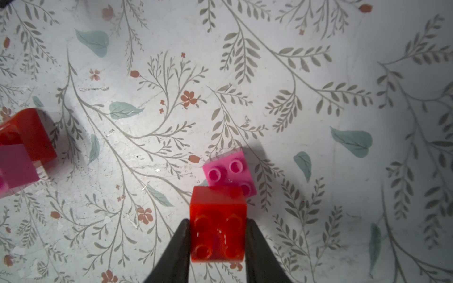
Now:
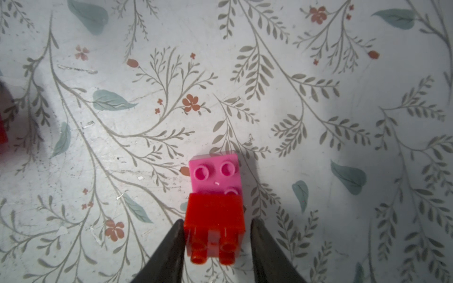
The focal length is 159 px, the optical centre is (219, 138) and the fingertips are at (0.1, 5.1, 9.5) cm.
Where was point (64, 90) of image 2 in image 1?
[88, 108]
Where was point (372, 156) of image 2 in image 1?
[377, 116]
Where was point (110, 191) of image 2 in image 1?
[136, 184]
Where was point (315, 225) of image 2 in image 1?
[322, 192]
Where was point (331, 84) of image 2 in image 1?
[321, 50]
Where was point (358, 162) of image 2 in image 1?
[361, 124]
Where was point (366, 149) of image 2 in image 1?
[368, 109]
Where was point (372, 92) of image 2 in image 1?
[368, 49]
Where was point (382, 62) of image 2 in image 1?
[376, 14]
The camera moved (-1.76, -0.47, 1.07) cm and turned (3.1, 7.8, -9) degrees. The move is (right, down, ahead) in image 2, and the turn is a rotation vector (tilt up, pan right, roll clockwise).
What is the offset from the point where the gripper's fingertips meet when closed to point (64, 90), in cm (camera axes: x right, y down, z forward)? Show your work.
Match in image 1: (88, 108)
Lens distortion: small
Corrected for the turn = (88, 108) rotated by (-3.1, -7.8, 9) degrees = (56, 89)
Disparity in x = 56 - 64 = -8 px, too small to triangulate
Depth by eye: about 11.8 cm
Right of the camera: about -11.5 cm
Down from the camera: about -3.4 cm
Offset = (right, down, depth) - fingertips = (-11.5, -3.4, 11.8) - (0.1, 5.1, 9.5) = (-11.6, -8.5, 2.3) cm
Would the fingertips close on that exact spot? no
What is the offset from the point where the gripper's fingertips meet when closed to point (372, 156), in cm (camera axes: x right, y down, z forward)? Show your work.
Match in image 1: (377, 116)
Lens distortion: small
Corrected for the turn = (377, 116) rotated by (-3.1, -7.8, 9) degrees = (339, 147)
Disparity in x = 339 - 372 = -33 px
Pixels from centre = 339 - 219 = 120 px
Depth = (focal length * move right - pixels from centre * move ahead) / disparity = (159 * (-1.76) - 120 * 1.07) / (-33) = (-279.84 - 128.4) / (-33) = -408.24 / (-33) = 12.4 cm
Right of the camera = (x - centre x) * depth / focal length = (372 - 219) * 12.4 / 159 = 11.9 cm
Down from the camera = (y - centre y) * depth / focal length = (156 - 138) * 12.4 / 159 = 1.4 cm
Offset = (right, down, depth) - fingertips = (11.9, 1.4, 12.4) - (0.1, 5.1, 9.5) = (11.8, -3.7, 2.9) cm
Would the fingertips close on that exact spot? no
